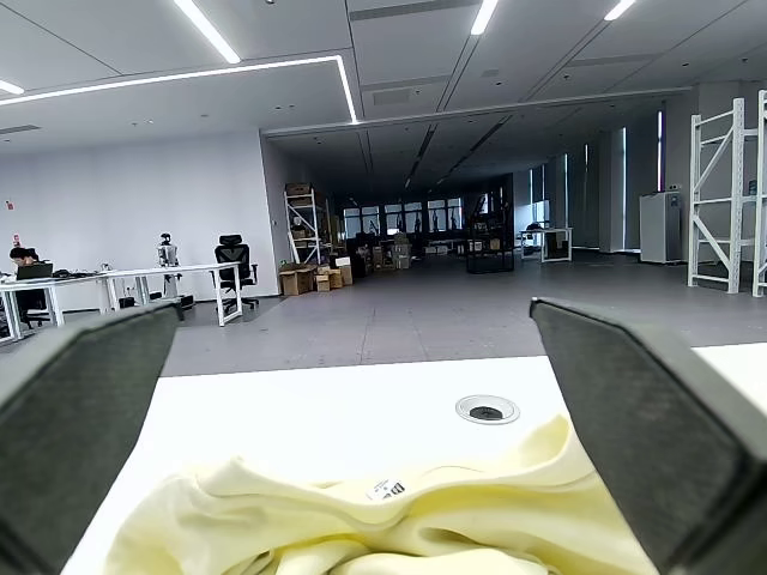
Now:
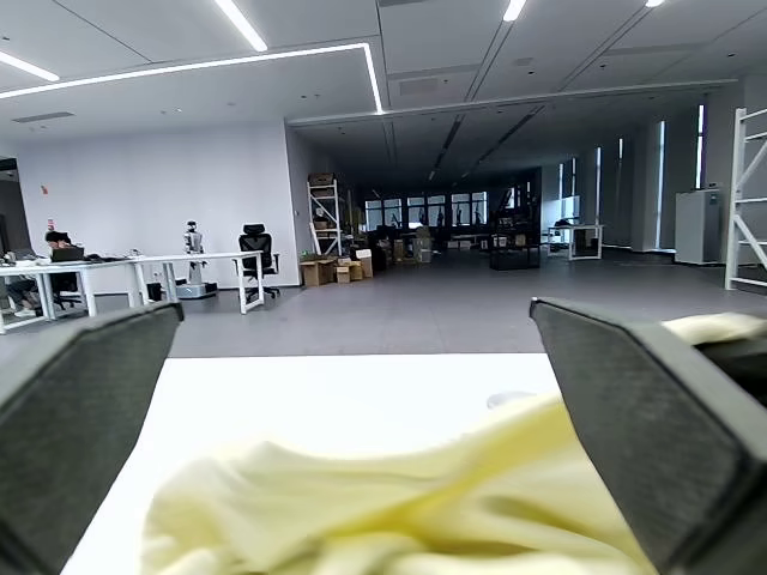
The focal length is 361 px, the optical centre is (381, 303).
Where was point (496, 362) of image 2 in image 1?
[474, 366]
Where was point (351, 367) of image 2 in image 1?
[336, 377]
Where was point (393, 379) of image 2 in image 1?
[377, 387]
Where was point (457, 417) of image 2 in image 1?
[438, 420]
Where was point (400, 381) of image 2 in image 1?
[384, 389]
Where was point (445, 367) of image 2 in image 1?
[426, 373]
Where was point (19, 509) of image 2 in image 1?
on the gripper
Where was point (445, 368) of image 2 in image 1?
[426, 374]
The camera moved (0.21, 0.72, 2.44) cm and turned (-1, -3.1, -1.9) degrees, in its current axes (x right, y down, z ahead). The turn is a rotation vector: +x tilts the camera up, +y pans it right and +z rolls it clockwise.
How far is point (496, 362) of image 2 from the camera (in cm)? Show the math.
In image 1: (474, 366)
Lens distortion: small
Without the rotation = (474, 366) rotated by (1, 3.1, 1.9) degrees = (493, 364)
Disparity in x = 493 - 496 = -3 px, too small to triangulate
Depth ≈ 51.0 cm
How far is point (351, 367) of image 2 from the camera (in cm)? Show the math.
In image 1: (336, 377)
Lens distortion: small
Without the rotation = (336, 377) rotated by (1, 3.1, 1.9) degrees = (354, 369)
Disparity in x = 354 - 351 = 3 px, too small to triangulate
Depth ≈ 52.4 cm
